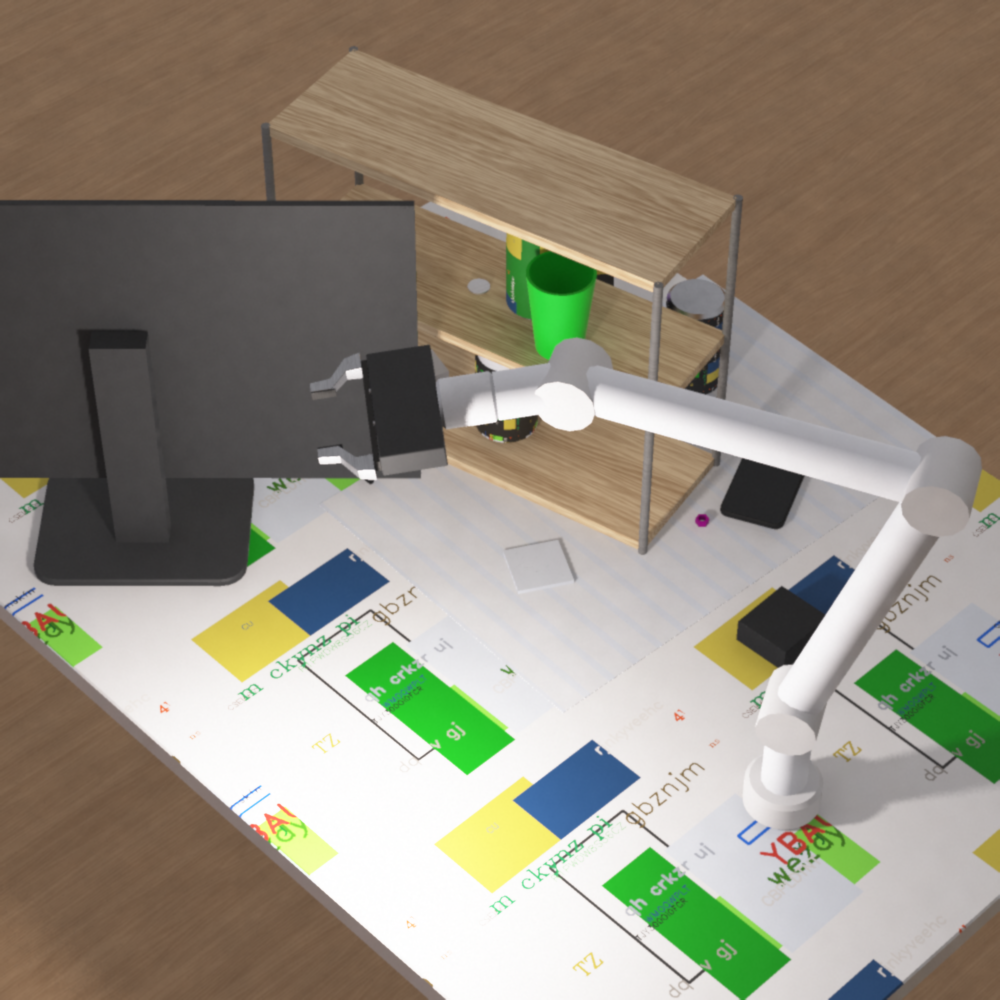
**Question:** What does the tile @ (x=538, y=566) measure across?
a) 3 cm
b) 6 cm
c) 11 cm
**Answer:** b) 6 cm

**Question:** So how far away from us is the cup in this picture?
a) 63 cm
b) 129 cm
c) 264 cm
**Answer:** c) 264 cm

